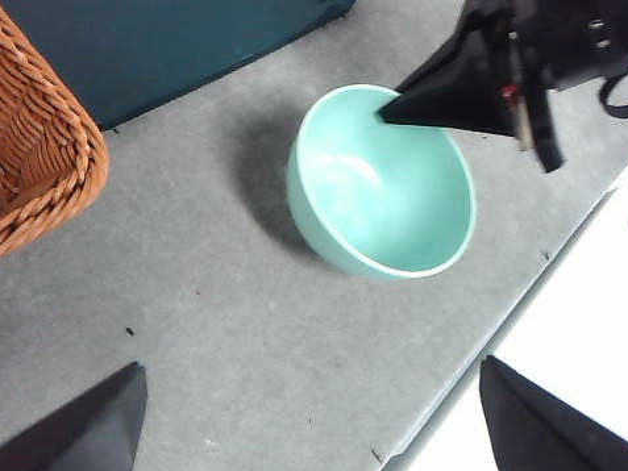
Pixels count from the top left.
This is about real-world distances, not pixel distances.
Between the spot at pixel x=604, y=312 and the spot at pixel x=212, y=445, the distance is 329 millimeters.
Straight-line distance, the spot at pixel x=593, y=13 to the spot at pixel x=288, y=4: 229 millimeters.
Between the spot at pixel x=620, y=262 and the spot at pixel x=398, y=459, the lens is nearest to the spot at pixel x=398, y=459.
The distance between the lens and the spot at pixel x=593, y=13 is 299 millimeters.
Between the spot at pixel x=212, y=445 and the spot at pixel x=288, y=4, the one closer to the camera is the spot at pixel x=212, y=445.
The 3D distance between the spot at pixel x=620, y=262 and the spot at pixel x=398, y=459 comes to 277 millimeters.
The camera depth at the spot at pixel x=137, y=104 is 368 millimeters.
